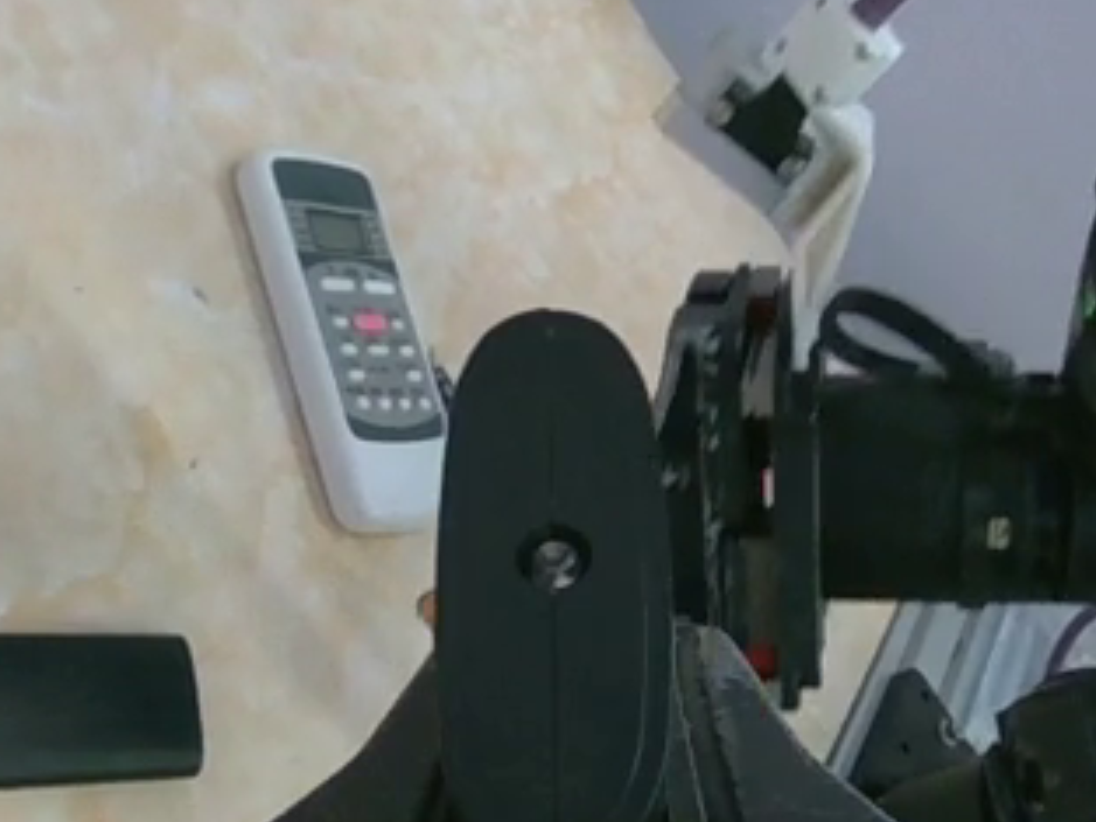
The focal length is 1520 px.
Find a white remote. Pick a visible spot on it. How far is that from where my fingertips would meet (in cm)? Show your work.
Where the fingertips would meet: at (588, 665), depth ≈ 14.9 cm
White remote: at (351, 337), depth ≈ 49.9 cm
Ahead = object depth − fingertip depth = 49.9 − 14.9 = 35.0 cm
Right of the fingertips ≈ -7.8 cm
Down from the fingertips ≈ -6.3 cm
Straight-line distance = √(ahead² + right² + down²) = √(35.0² + (-7.8)² + (-6.3)²) = 36.4 cm
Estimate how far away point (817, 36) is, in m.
0.332
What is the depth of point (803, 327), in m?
0.353
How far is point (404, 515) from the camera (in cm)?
49.2
